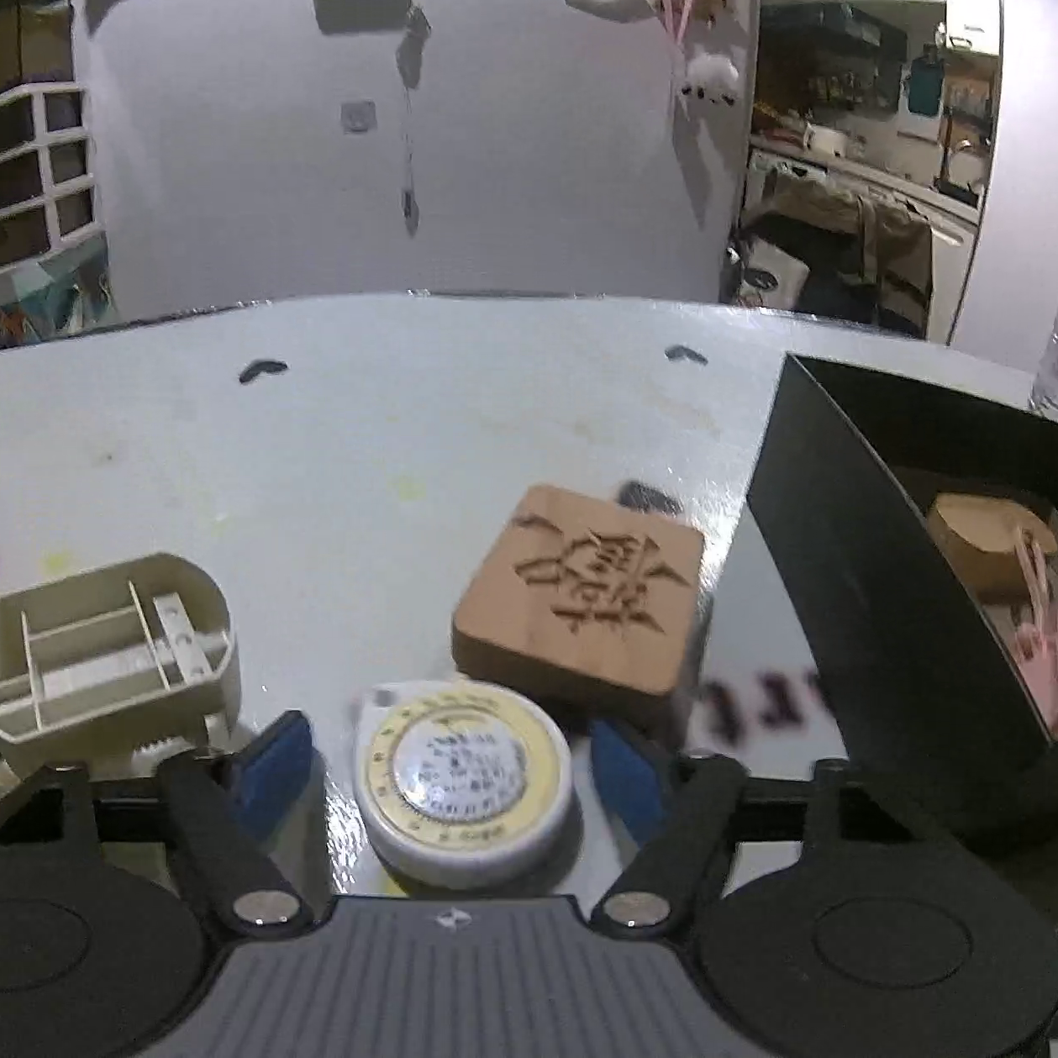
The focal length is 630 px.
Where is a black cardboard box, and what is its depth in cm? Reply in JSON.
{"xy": [931, 702], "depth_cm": 11.6}
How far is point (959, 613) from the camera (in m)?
0.107
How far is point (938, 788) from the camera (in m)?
0.109
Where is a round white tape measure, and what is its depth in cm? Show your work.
Location: (460, 767)
Opposite edges: (355, 784), (571, 784)
Size in the image = 571 - 355 = 216 px
True size ≈ 4.7 cm
Distance = focal length * true size / size in the image = 630 * 4.7 / 216 = 13.7 cm
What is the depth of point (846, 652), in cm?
15.7
